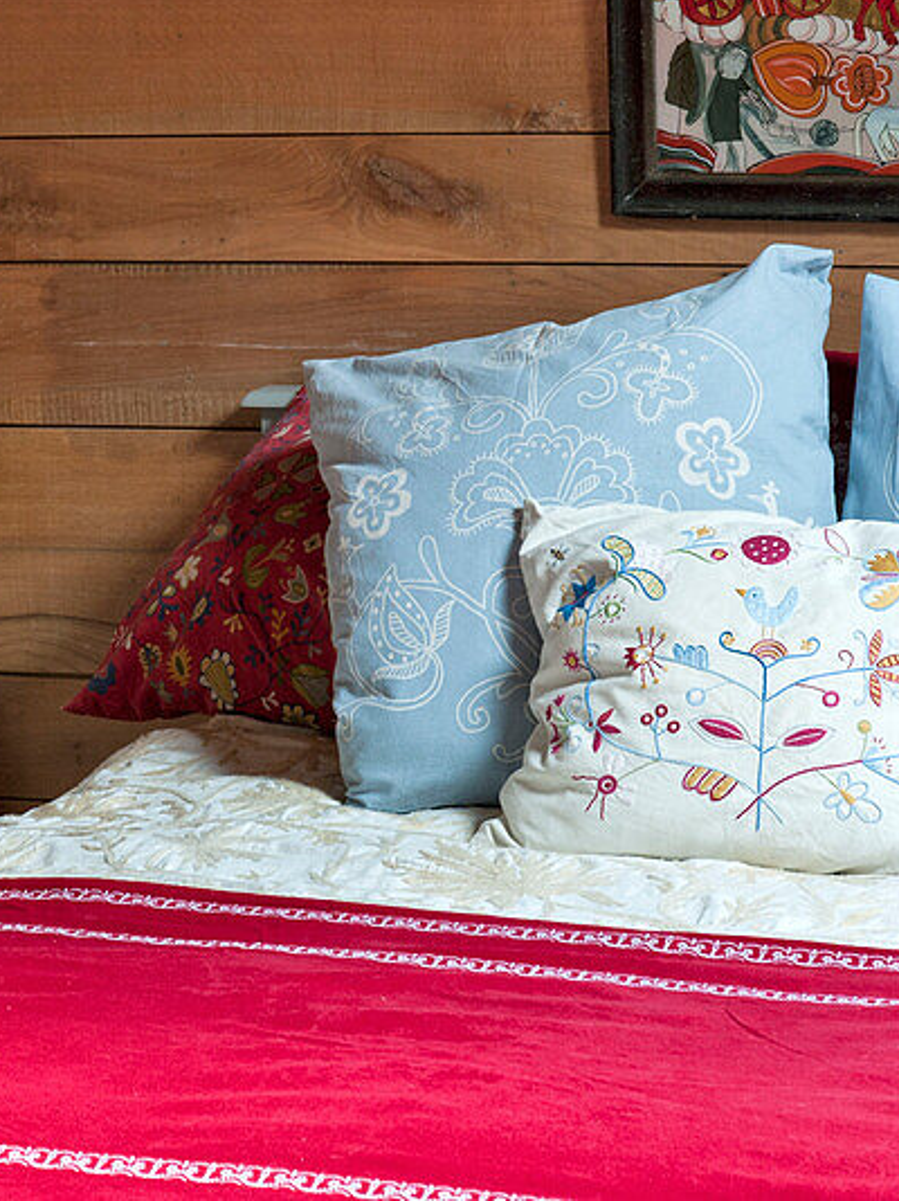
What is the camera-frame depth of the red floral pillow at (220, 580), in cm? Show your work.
Opposite edges: (301, 391), (301, 726)
Real size across the view ≈ 32.7 cm
Apparent size = 726 - 391 = 335 px
Focal length ≈ 2440 px
Distance from the camera = focal length * real size / apparent size = 2440 * 32.7 / 335 = 238.2 cm
